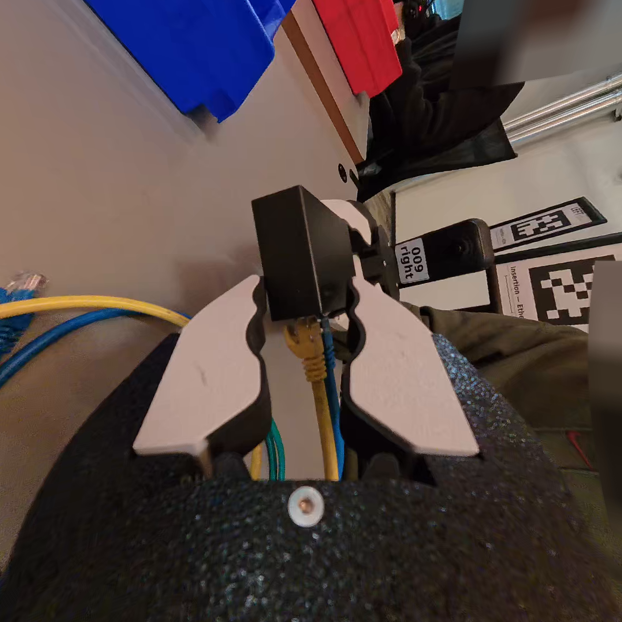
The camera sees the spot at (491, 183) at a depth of 3.224 m.
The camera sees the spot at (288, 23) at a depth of 0.433 m.
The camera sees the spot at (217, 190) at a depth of 0.269 m.
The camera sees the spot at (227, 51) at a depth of 0.197 m.
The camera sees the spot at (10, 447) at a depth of 0.136 m.
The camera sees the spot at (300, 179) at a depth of 0.404 m.
